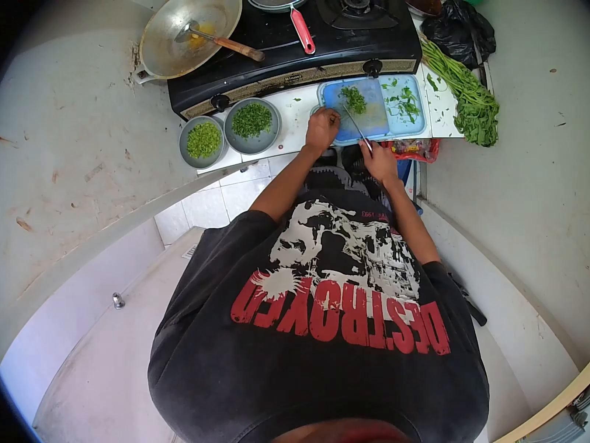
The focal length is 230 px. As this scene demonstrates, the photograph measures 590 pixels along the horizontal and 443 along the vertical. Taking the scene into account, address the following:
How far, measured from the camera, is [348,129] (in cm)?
59.0

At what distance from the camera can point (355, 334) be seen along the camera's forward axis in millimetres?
210

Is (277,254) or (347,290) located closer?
(347,290)

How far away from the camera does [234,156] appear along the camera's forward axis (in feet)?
2.257

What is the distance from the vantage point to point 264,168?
59.63 inches

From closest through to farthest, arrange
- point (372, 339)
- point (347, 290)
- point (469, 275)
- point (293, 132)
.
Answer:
point (372, 339)
point (347, 290)
point (293, 132)
point (469, 275)

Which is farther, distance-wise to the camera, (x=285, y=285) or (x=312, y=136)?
(x=312, y=136)

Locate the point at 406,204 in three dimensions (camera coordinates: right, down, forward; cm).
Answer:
(24.8, -3.9, 46.4)

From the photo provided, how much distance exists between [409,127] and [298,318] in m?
0.625

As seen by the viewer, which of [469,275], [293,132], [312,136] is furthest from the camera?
[469,275]

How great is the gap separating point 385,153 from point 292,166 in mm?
246

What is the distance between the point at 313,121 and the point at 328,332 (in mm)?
483

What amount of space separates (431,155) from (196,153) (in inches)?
44.10

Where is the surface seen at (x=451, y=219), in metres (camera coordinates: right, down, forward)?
(0.811, -0.018, 0.981)

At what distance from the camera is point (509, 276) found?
0.531 m

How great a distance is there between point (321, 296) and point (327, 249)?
0.286 feet

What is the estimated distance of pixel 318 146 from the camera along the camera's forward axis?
0.525 metres

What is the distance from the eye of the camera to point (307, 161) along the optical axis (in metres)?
0.508

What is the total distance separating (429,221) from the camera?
125.2 cm

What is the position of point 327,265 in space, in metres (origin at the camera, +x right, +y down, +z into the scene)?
(0.043, 0.058, 0.293)

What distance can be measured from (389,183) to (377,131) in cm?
18.2

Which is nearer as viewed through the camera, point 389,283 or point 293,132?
point 389,283

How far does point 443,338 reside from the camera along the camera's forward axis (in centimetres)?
21.4
